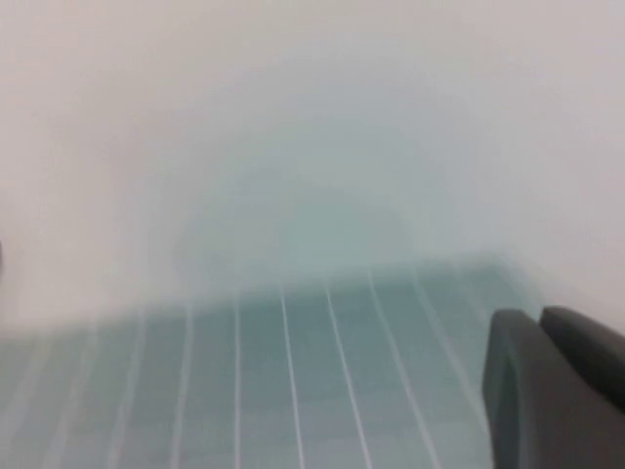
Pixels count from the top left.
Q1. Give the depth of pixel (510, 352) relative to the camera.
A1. 9.5 centimeters

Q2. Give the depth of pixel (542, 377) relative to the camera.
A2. 8.5 centimeters

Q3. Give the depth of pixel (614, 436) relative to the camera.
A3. 6.9 centimeters

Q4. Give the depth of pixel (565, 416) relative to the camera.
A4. 7.4 centimeters

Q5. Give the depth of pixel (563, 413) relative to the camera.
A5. 7.5 centimeters

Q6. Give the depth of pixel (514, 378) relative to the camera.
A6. 8.7 centimeters

